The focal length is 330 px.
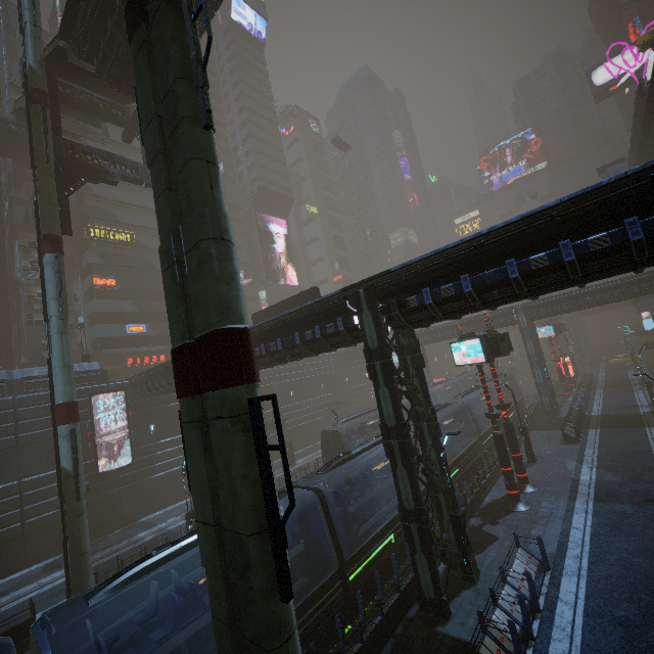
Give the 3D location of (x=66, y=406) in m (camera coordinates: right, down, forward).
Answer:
(-13.00, 3.96, 16.34)

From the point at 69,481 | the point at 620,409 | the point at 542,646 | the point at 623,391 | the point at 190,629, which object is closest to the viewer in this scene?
the point at 190,629

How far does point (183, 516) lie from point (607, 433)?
113ft

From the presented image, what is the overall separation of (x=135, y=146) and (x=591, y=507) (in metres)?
60.7

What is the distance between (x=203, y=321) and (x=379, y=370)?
317 inches

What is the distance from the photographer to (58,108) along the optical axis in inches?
808

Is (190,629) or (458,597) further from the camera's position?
(458,597)

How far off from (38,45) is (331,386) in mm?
43944

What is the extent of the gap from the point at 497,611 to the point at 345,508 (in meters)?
5.92

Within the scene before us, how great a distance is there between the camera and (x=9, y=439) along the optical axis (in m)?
23.5

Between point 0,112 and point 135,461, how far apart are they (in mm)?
45863

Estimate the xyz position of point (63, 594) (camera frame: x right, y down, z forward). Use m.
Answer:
(-14.64, 14.86, 18.19)

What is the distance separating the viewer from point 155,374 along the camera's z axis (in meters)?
25.9

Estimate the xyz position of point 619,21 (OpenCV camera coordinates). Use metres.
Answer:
(69.95, -72.88, 78.12)

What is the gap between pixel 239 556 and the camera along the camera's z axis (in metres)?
5.76

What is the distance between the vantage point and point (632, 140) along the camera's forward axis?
3553cm

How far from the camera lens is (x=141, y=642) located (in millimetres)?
8625

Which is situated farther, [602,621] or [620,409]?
[620,409]

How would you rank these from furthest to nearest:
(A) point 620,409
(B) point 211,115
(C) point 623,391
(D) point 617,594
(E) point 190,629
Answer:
1. (C) point 623,391
2. (A) point 620,409
3. (D) point 617,594
4. (E) point 190,629
5. (B) point 211,115

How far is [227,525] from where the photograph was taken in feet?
19.7

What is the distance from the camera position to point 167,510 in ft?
95.3

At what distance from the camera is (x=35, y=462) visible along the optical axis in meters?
24.3

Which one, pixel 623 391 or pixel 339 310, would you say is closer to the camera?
pixel 339 310
